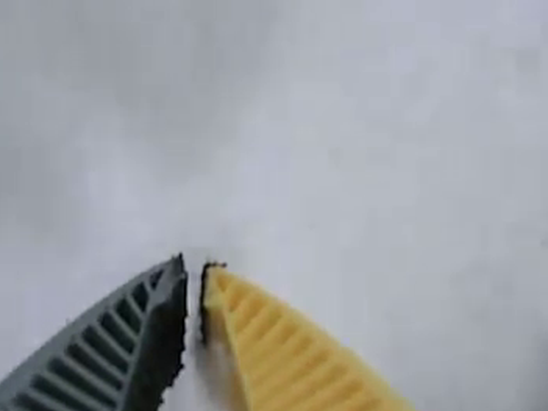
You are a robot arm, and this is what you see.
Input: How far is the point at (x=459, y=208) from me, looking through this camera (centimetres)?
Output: about 15.5 cm
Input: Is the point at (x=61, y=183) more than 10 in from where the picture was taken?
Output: no
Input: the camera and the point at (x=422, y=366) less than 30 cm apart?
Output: yes
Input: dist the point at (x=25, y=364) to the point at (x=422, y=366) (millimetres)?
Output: about 96 mm
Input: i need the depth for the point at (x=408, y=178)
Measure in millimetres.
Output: about 152 mm
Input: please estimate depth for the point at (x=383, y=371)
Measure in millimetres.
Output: about 163 mm
